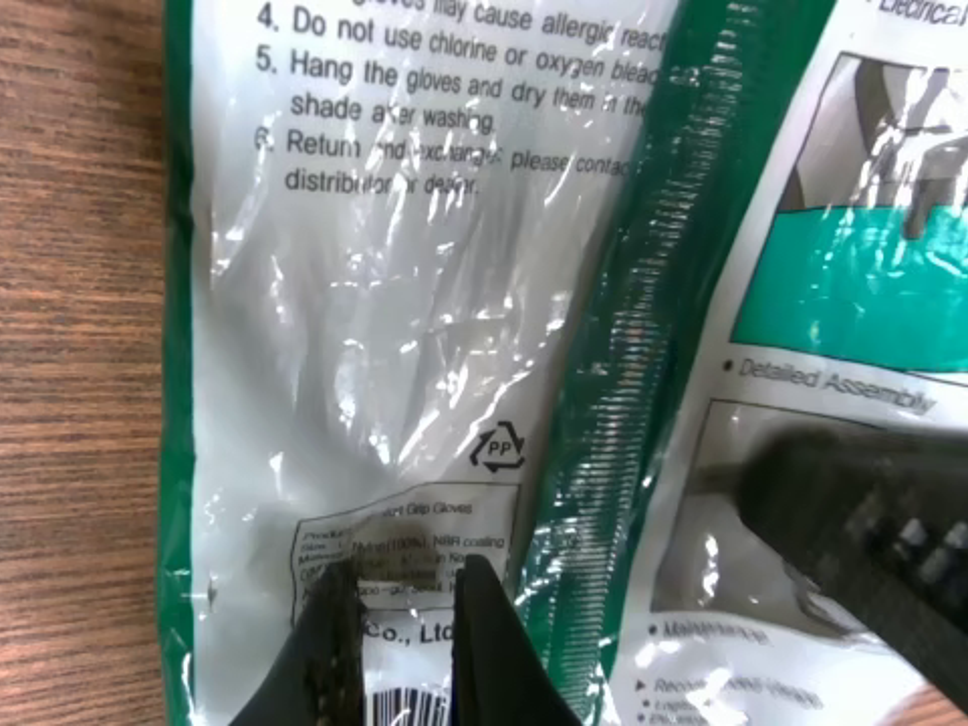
remaining end effector advance to the package @ (825, 295)?

2.0 cm

For alignment with the package @ (825, 295), would you move the gripper left or right?

right

